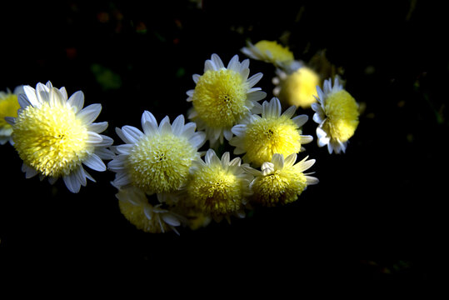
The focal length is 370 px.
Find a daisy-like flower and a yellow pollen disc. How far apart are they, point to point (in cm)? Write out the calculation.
Daisy-like flower: at (59, 135), depth ≈ 14.7 cm
Yellow pollen disc: at (51, 139), depth ≈ 14.6 cm
Gap in the image plane ≈ 0.3 cm
Depth gap = 14.7 - 14.6 = 0.1 cm
Straight-line distance = sqrt(gap in the image plane^2 + depth gap^2) = sqrt(0.3^2 + 0.1^2) = 0.3 cm
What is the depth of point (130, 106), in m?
0.199
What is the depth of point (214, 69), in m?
0.161
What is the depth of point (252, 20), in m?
0.201
